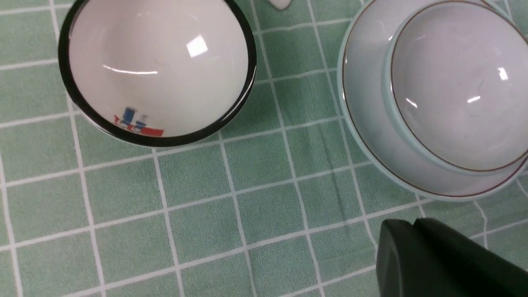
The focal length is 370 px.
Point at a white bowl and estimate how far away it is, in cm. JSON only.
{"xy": [156, 62], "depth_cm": 25.4}
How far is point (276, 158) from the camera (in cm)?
28.2
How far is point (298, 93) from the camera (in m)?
0.29
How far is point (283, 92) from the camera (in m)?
0.29
